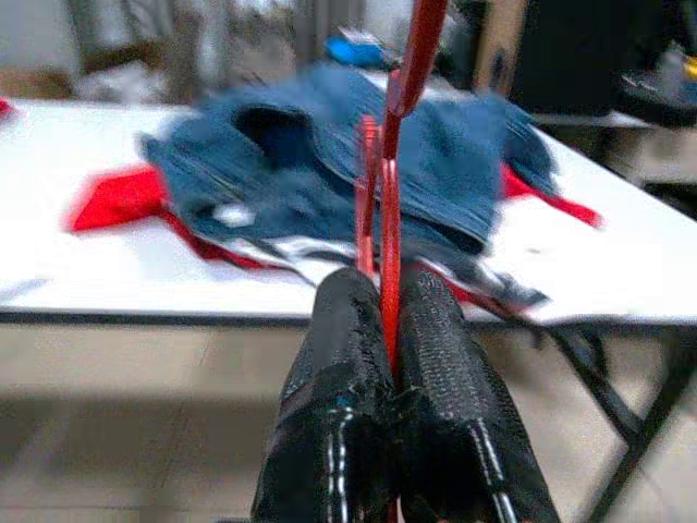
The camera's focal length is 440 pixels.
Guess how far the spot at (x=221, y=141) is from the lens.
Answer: The spot at (x=221, y=141) sits about 419 mm away.
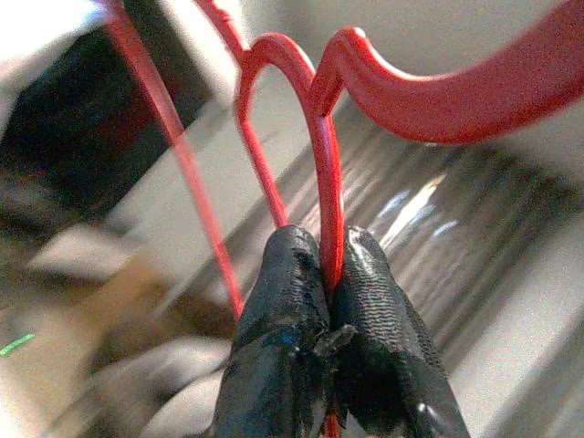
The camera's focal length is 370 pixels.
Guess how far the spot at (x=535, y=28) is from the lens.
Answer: The spot at (x=535, y=28) sits about 45 mm away.
